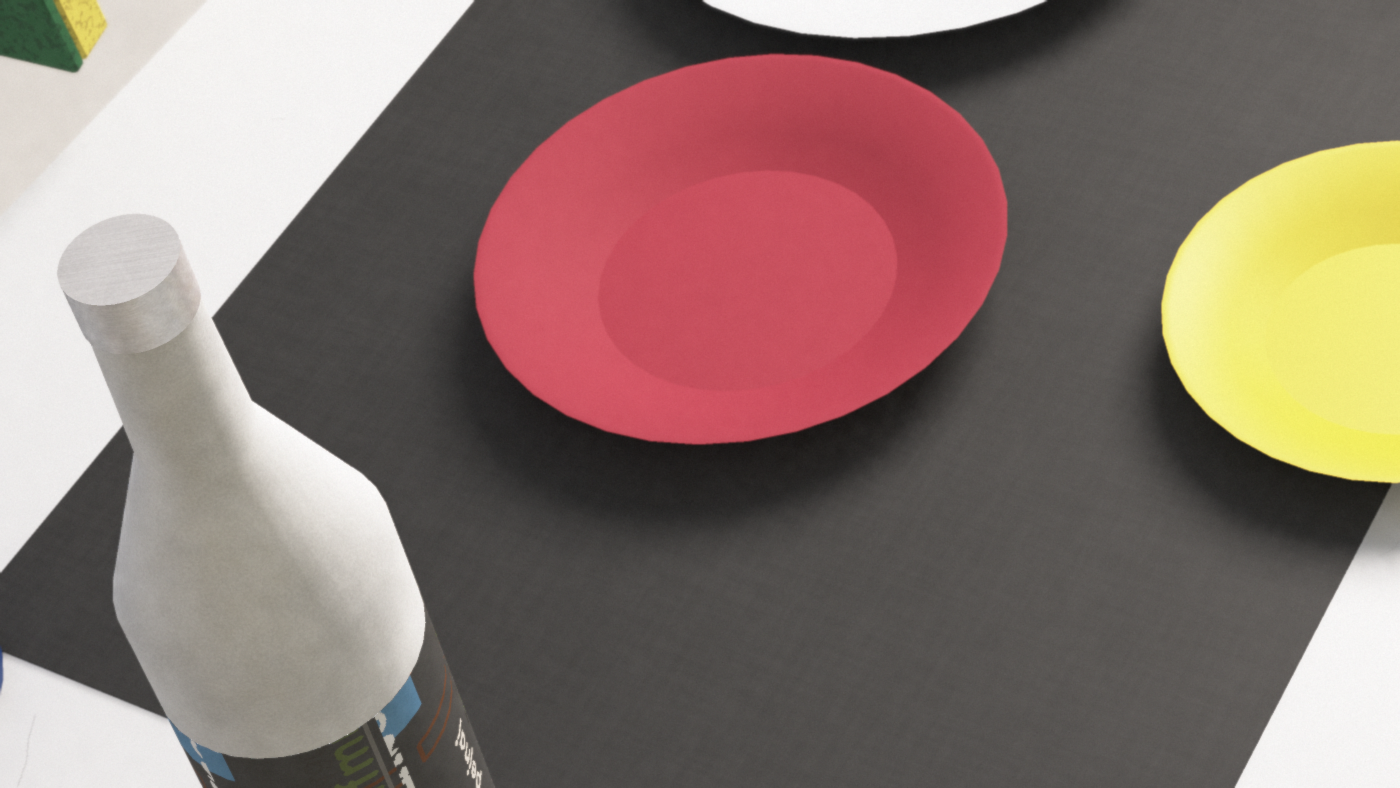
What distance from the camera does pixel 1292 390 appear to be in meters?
1.03

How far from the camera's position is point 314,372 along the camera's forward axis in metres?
1.12

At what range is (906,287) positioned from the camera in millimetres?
1086

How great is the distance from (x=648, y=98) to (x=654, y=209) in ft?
0.15

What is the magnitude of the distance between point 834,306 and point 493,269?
0.12 m

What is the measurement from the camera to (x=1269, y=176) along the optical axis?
3.519 ft

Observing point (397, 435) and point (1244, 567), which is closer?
point (1244, 567)

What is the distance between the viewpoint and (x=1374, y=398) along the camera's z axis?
102.0 cm

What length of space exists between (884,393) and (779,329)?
0.07 meters

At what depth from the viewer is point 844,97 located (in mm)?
1139

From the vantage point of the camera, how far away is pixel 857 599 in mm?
1006

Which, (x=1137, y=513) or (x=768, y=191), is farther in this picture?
(x=768, y=191)

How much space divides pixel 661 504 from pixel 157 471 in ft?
1.01

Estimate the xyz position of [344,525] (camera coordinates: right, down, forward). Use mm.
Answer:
(-91, 34, 791)

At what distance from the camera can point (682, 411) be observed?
105.8cm

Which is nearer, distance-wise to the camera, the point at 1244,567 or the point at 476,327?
the point at 1244,567

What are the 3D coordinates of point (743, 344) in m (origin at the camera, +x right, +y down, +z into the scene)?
(0.015, -0.017, 1.084)
